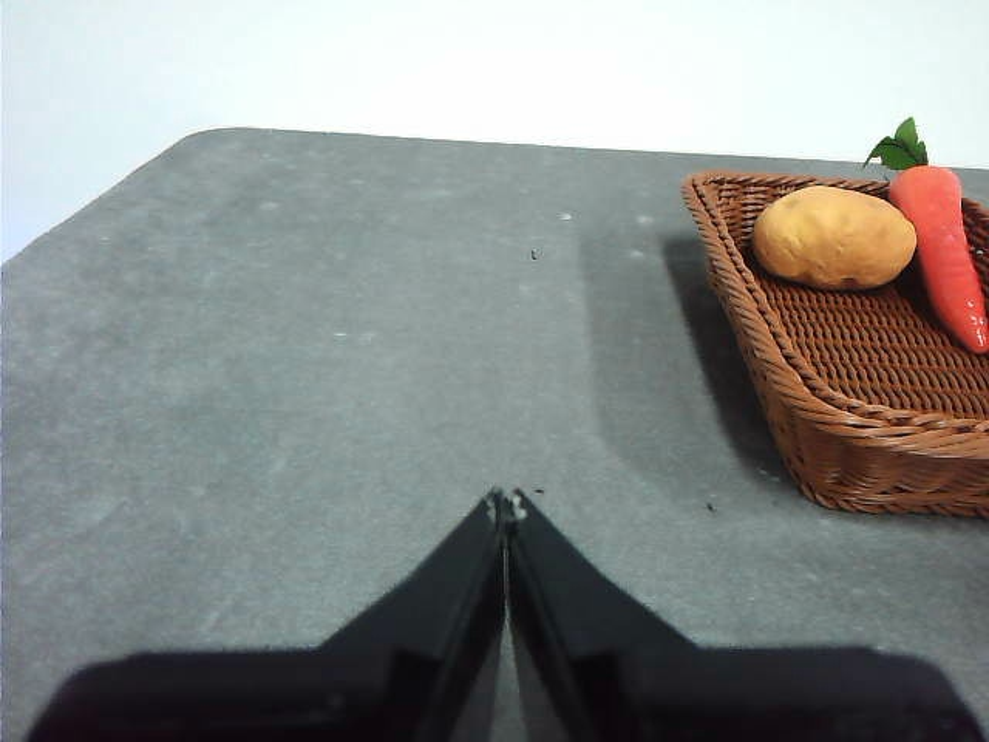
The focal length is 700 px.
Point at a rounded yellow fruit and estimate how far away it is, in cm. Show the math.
Location: (822, 238)
Edge pixels: (824, 288), (844, 188)
Size in pixels = √((844 - 824)² + (288 - 188)²) = 102 px
Real size ≈ 6.1 cm
Distance from the camera = focal length · real size / size in pixels = 700 · 6.1 / 102 = 41.9 cm
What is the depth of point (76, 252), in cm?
45.6
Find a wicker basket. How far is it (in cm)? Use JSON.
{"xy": [867, 413], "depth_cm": 25.1}
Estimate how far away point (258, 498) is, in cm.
28.4
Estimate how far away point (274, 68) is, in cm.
67.7
